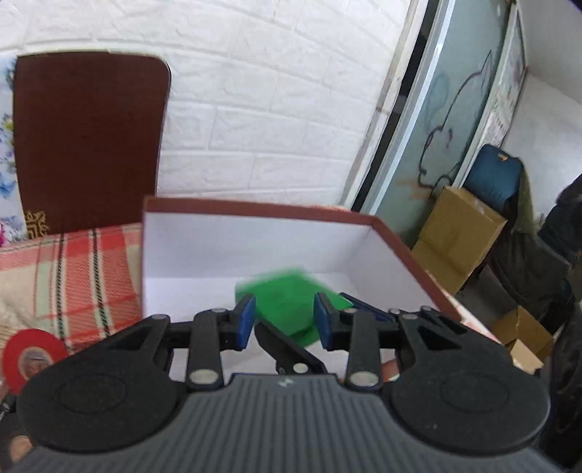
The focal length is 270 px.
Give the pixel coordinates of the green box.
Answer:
(287,302)

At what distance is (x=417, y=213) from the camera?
1125 millimetres

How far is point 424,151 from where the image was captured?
2.701 ft

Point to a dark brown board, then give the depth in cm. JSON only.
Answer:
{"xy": [87, 142], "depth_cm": 25.7}

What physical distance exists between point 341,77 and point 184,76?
12.41 inches

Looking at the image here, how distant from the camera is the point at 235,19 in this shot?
292 millimetres

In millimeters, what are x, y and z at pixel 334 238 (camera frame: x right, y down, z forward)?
(66, 4, 348)

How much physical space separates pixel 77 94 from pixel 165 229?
0.207 m

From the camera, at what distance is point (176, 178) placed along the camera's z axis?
15.73 inches

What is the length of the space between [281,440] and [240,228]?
24.8 cm

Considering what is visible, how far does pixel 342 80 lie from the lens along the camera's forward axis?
47.6cm

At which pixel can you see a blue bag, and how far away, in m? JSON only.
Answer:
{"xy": [495, 182], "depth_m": 1.103}

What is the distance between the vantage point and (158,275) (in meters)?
0.268

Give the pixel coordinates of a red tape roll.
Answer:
[31,358]

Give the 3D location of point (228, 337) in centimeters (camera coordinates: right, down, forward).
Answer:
(-2.1, 3.9, 9.6)

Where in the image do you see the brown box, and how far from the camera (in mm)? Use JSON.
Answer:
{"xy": [255, 247], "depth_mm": 309}

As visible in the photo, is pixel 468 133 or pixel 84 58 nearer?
pixel 84 58

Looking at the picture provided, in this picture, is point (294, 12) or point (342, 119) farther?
point (342, 119)

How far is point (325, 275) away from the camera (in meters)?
0.392

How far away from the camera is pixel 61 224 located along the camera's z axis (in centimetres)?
28.1

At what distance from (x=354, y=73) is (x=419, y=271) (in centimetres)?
42.2

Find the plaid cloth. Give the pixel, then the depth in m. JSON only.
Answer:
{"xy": [73, 277], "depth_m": 0.237}

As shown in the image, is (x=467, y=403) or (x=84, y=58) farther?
(x=84, y=58)
